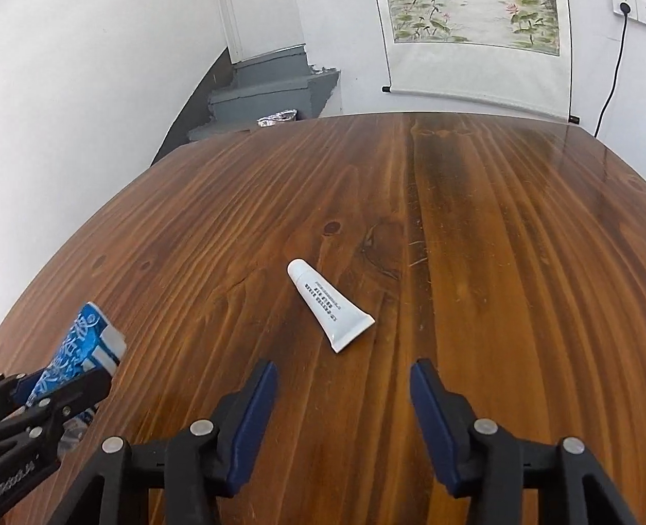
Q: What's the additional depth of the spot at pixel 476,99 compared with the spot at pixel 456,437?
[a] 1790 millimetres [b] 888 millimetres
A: b
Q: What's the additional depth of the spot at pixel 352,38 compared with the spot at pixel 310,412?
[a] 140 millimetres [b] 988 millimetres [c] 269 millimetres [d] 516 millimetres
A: b
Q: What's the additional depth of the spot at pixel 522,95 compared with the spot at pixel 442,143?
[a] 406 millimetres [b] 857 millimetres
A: a
